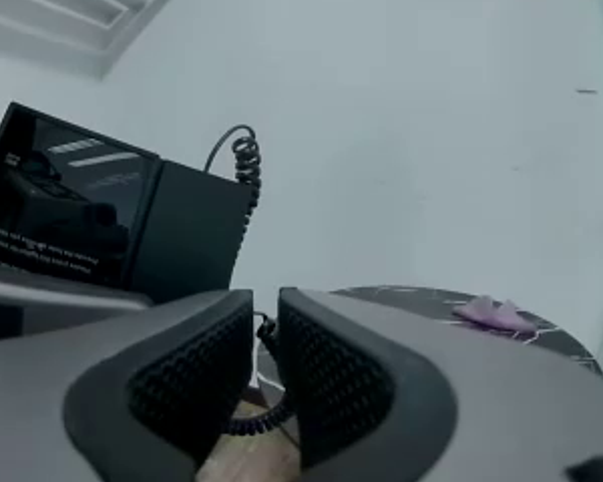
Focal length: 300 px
- Estimate the real-world distance between the telephone located at column 69, row 205 and the point at column 449, row 203. In inches, please.
- 43.2 inches
- what is distance of the telephone located at column 69, row 205 to the camera
In inches, please.
- 4.5 inches
- I'm wondering how far the point at column 49, row 53 is from the point at column 129, row 237. In inches, please.
- 68.7 inches
- Checking: how far is the point at column 300, row 187 from my camera right now? In inches, please.
- 45.6 inches
